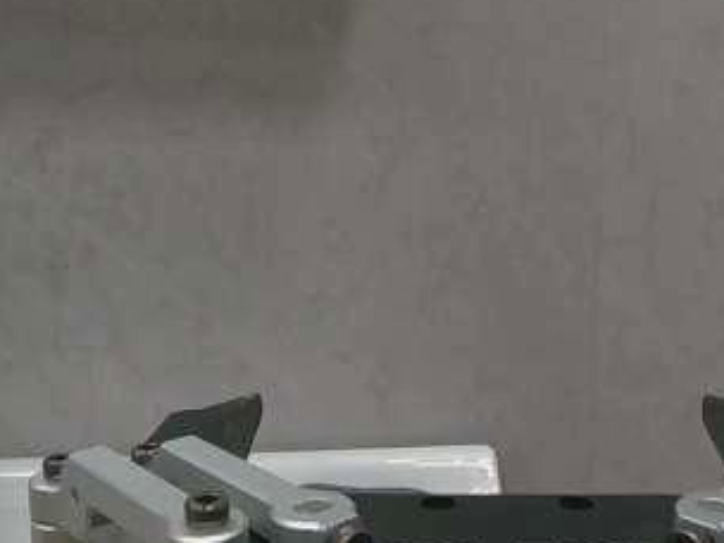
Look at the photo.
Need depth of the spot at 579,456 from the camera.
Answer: 0.702 m
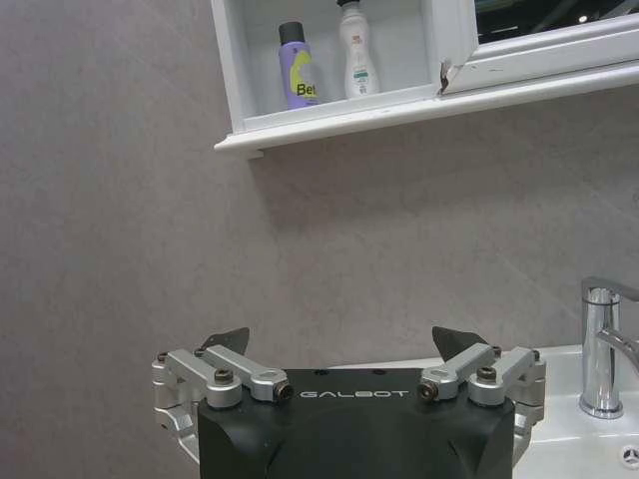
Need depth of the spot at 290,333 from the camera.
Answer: 0.668 m
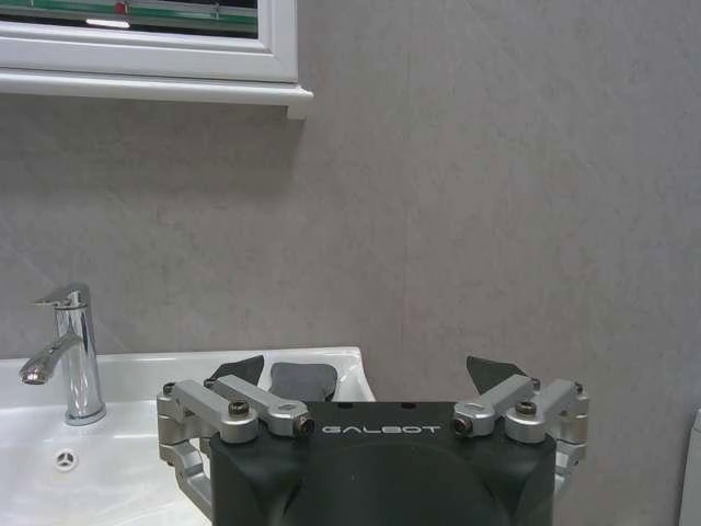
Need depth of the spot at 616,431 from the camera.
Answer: 0.825 m
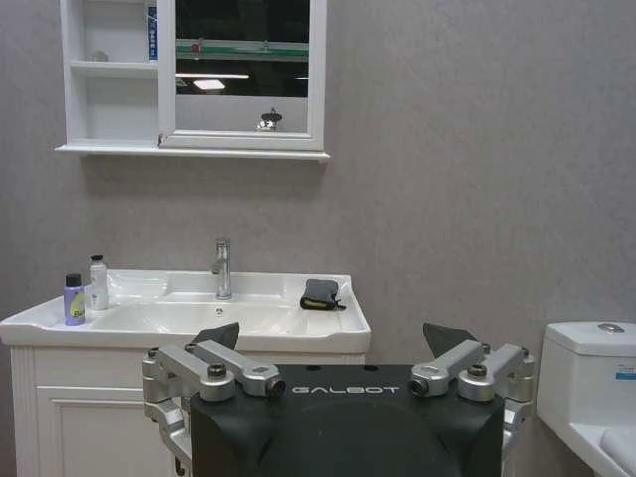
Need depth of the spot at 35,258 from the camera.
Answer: 1.265 m
